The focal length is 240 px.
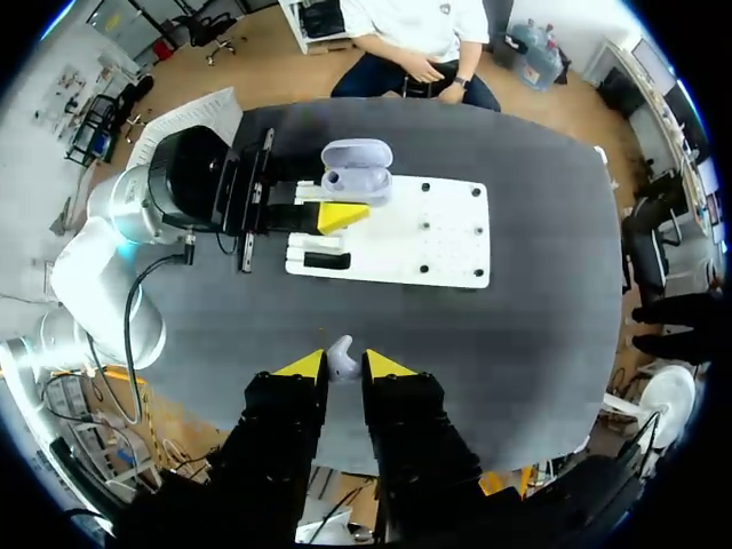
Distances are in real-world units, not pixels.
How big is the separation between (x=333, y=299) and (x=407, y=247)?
128 mm

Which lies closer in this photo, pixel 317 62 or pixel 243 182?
pixel 243 182

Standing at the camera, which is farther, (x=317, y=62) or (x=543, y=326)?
(x=317, y=62)

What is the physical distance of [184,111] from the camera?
386 mm

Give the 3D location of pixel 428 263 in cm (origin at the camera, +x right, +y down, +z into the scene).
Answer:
(10.4, -0.4, 32.4)

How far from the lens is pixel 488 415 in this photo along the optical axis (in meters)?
0.285

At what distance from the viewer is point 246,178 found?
17.7cm

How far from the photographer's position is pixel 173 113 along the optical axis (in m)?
0.383

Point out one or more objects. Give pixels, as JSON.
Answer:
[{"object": "earbud", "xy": [341, 356]}]

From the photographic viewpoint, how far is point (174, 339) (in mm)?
386

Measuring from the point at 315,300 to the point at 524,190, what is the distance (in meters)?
0.386

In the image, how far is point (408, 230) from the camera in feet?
1.092

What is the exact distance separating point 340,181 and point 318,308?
22.4 centimetres

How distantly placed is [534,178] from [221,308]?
59.4cm

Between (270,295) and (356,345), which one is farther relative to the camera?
(270,295)

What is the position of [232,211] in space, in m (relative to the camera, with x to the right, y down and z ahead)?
(-0.097, -0.045, 0.176)

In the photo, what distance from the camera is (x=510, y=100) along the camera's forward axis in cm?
107.8

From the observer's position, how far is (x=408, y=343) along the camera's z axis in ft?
1.054
